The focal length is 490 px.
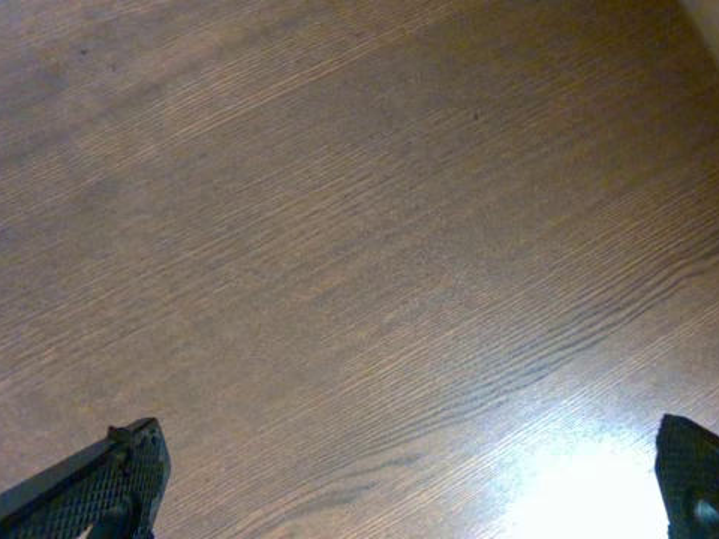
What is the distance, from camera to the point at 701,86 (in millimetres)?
380

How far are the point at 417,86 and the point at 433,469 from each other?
282mm

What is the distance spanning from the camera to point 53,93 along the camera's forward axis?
35.6 cm

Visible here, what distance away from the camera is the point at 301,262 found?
349 millimetres

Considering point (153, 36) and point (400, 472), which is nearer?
point (400, 472)

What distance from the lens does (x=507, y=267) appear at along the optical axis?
1.163 ft

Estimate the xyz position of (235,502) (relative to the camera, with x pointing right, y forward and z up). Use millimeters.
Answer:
(-81, 328, -154)

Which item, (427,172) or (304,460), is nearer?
(304,460)

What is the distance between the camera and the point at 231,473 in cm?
33.0

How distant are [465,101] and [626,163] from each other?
0.139 meters

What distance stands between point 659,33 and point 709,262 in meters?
0.196

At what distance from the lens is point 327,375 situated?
1.117 feet

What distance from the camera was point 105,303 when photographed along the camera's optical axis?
0.340 m

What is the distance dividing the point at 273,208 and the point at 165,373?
0.436ft

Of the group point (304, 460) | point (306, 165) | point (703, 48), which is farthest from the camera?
point (703, 48)

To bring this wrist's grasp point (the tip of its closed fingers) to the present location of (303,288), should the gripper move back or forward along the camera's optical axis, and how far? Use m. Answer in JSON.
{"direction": "forward", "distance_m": 0.252}

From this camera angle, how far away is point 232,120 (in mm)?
359

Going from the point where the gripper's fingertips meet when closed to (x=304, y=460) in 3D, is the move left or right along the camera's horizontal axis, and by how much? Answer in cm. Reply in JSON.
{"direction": "left", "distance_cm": 4.4}

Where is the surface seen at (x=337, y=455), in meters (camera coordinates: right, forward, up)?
(-0.014, 0.334, -0.128)

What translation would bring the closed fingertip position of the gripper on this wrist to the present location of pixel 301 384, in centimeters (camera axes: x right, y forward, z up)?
(-4.7, 24.4, -4.4)

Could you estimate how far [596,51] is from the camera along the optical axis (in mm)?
379

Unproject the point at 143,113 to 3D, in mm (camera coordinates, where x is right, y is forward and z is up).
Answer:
(-153, 357, 111)

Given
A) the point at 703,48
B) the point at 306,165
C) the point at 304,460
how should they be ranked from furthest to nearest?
the point at 703,48 → the point at 306,165 → the point at 304,460

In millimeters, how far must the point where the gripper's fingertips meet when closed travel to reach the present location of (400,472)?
263

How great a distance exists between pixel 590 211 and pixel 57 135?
391mm

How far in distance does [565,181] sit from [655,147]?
3.34 inches

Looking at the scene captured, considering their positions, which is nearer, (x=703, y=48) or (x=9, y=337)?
(x=9, y=337)
